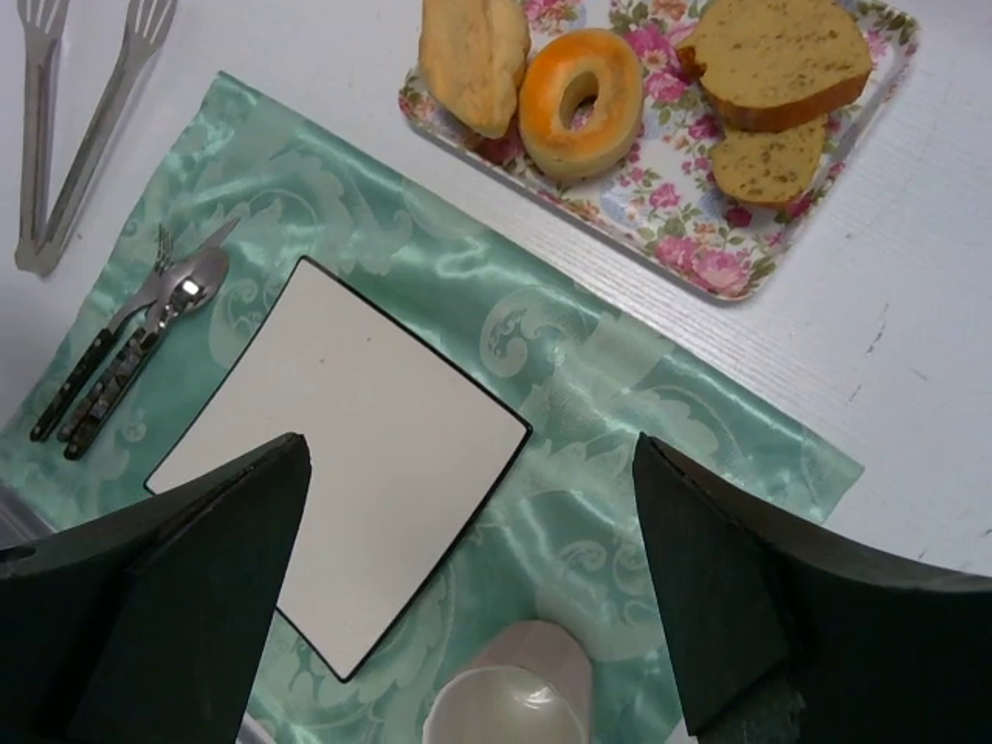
Width of the bagel please. (Unit: meters) Use a full sentence. The estimated width of the bagel is 0.078 metres.
What's the distance to the bagel from the camera position (meters)? Use a full sentence. In this image, the depth of the bagel is roughly 0.416 metres.
